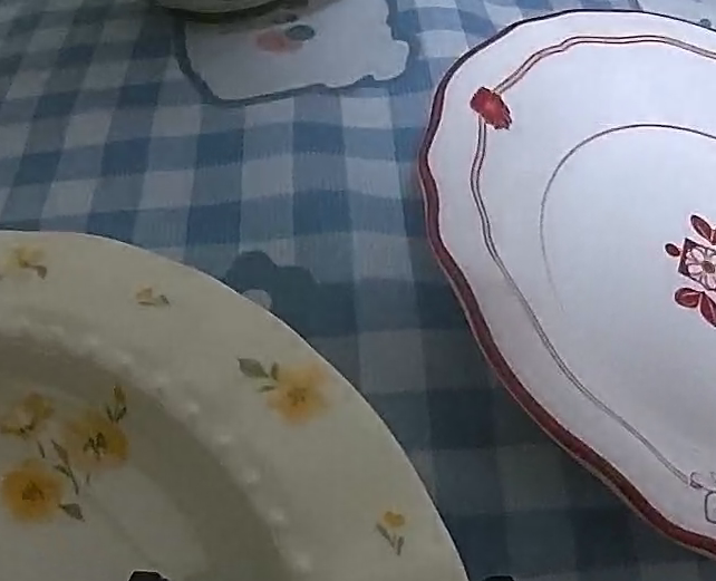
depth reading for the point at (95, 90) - 21.6 centimetres
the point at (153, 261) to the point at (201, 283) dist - 1.2 centimetres
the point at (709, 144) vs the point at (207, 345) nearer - the point at (207, 345)
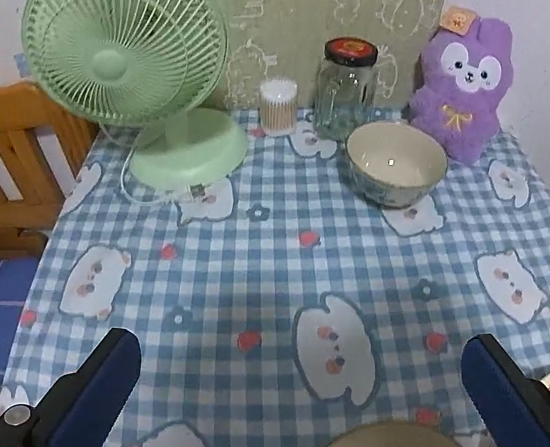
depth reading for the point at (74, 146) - 61.8 centimetres
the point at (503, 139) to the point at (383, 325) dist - 42.4 centimetres
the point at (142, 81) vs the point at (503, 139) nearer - the point at (142, 81)
